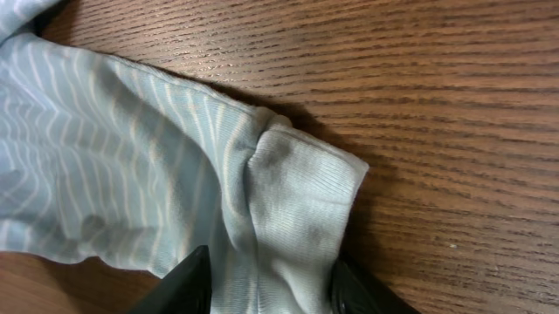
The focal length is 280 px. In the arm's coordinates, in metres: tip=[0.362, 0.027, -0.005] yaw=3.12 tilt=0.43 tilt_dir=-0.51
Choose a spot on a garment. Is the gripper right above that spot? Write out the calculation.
Garment: pixel (154, 169)
Where the gripper would land: (276, 259)
Gap right in the image ~ -0.056 m
Gap up in the image ~ 0.024 m
Image right, in the arm's axes = (cos(yaw), sin(yaw)) = (cos(3.12), sin(3.12)) = (-1.000, 0.022)
Image up, in the arm's axes = (-sin(yaw), cos(yaw)) = (-0.022, -1.000)
Move = gap right * image right + gap up * image up = -0.056 * (-1.000, 0.022) + 0.024 * (-0.022, -1.000) = (0.055, -0.025) m
Target = tip + move = (0.362, 0.027) + (0.055, -0.025) = (0.417, 0.002) m
Distance to move = sqrt(0.055**2 + (-0.025)**2) = 0.060 m
Lined up (within 0.02 m)? 0.060 >= 0.02, so no
